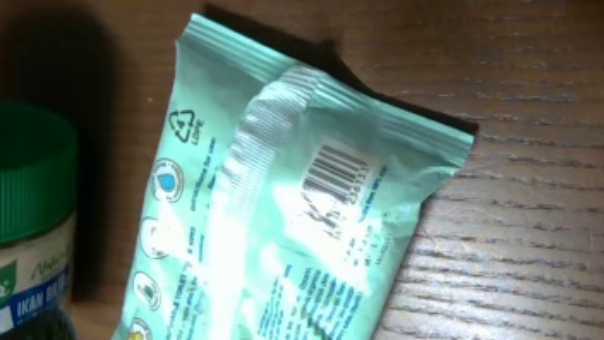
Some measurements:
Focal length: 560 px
What is the depth value of pixel (287, 93)?
Options: 14 cm | 28 cm
14 cm
If you measured from the camera, would pixel (105, 268) or pixel (525, 321) be closer?
Options: pixel (525, 321) | pixel (105, 268)
pixel (525, 321)
Tell me how far it is between pixel (66, 40) and pixel (424, 139).
Options: 40 cm | 23 cm | 13 cm
13 cm
Pixel (424, 139): more than 10 cm from the lens or not?
Options: Yes | No
Yes
What's the camera depth reading for pixel (366, 289)?
Options: 7 cm | 15 cm
15 cm
the depth at pixel (522, 138)?
Options: 13 cm | 7 cm
13 cm
In this picture, how far from the camera is pixel (66, 40)?
Options: 19 cm | 9 cm
19 cm
